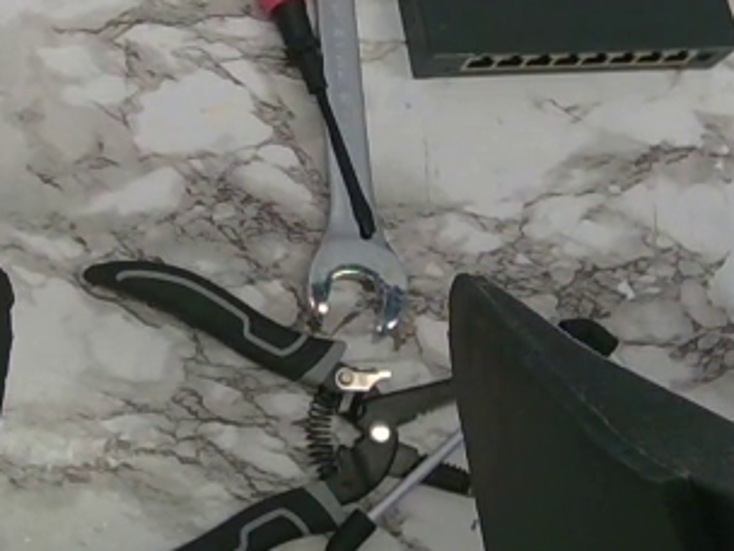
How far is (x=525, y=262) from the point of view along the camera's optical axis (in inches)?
16.49

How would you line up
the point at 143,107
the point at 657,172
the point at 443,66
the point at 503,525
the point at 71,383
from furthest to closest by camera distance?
the point at 657,172 → the point at 443,66 → the point at 143,107 → the point at 71,383 → the point at 503,525

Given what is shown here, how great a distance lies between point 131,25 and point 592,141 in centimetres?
21.7

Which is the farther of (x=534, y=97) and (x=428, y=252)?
(x=534, y=97)

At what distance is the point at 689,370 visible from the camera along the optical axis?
42.7cm

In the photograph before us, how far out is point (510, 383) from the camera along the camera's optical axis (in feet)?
0.38

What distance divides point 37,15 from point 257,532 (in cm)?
22.9

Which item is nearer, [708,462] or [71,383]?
[708,462]

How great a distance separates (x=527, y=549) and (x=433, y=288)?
0.964ft

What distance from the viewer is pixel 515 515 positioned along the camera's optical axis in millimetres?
115

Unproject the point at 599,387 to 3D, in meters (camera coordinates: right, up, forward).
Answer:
(0.023, -0.011, 0.101)

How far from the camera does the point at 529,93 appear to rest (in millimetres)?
443

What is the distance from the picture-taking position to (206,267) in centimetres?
37.8

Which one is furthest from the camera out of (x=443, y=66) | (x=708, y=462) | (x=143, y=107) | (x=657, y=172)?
(x=657, y=172)

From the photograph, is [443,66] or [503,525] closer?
[503,525]

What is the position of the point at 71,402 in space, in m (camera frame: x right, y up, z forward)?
(-0.110, -0.047, 0.350)

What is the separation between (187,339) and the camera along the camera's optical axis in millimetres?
368

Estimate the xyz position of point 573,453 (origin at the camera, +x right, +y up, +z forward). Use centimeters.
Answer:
(1.9, -1.6, 9.3)

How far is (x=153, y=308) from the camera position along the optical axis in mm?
366

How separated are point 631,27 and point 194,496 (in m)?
0.28

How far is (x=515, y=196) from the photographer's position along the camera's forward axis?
426 mm

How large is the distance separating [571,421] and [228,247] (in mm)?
299

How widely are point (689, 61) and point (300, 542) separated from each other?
29.2 cm
